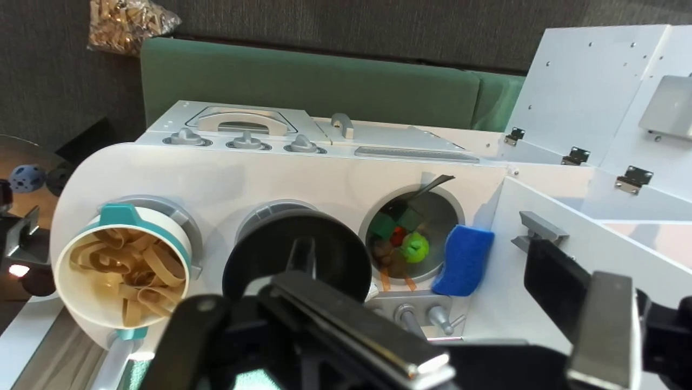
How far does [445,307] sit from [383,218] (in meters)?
0.17

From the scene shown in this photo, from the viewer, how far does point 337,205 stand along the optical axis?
0.52m

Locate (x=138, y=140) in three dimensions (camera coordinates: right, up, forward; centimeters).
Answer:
(-24.3, 6.6, 46.2)

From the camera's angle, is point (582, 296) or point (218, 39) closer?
point (582, 296)

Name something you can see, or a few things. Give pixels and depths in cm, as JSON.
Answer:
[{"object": "teal handle", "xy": [119, 214], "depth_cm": 38.4}]

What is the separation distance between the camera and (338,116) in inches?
26.96

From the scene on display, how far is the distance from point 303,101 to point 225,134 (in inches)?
14.12

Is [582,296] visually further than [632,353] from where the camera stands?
Yes

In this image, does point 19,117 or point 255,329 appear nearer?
point 255,329

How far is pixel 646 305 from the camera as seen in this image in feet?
0.37

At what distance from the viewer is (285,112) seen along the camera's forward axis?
780 mm

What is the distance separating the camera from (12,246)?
35.42 inches

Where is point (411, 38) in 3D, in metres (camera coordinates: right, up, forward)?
(0.204, 0.507, 1.270)

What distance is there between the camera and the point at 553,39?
0.87m

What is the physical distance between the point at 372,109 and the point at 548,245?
0.77m

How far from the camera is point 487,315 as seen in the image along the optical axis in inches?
23.08

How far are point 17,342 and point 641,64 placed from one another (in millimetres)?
1341

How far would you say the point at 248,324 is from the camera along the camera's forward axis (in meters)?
0.10
